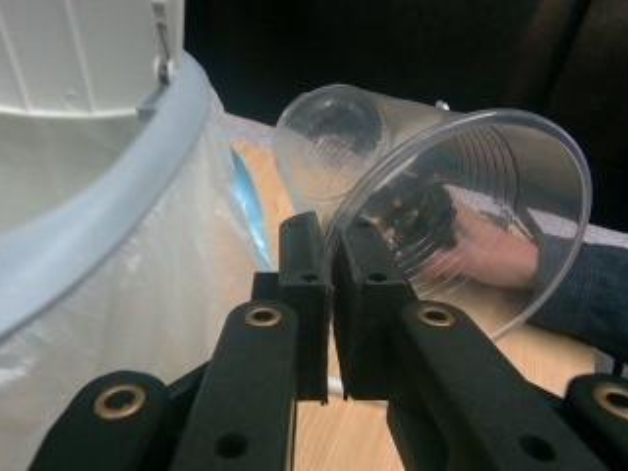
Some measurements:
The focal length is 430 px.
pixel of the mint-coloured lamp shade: Mint-coloured lamp shade not found.
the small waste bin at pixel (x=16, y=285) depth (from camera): 0.085 metres.
